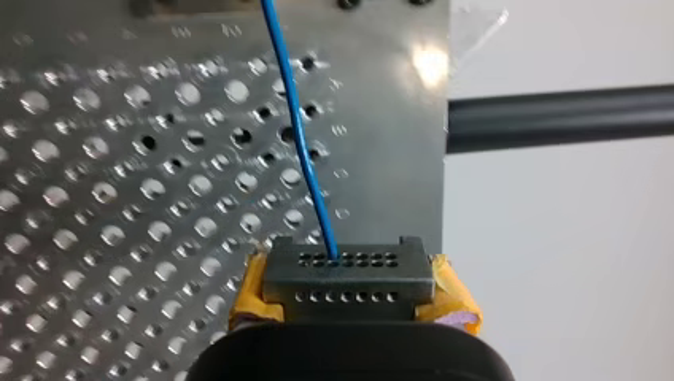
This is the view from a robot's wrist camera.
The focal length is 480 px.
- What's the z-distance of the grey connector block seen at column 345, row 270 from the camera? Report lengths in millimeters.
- The camera is 117 millimeters from the grey connector block seen at column 345, row 270.
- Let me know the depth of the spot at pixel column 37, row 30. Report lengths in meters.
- The camera is 0.186 meters from the spot at pixel column 37, row 30.
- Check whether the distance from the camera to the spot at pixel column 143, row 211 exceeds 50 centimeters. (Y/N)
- N
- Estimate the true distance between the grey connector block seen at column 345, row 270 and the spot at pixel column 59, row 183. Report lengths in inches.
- Somewhere around 5.9 inches.
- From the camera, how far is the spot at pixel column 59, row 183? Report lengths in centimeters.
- 20.4 centimeters or so.
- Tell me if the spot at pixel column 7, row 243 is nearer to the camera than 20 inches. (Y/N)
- Y
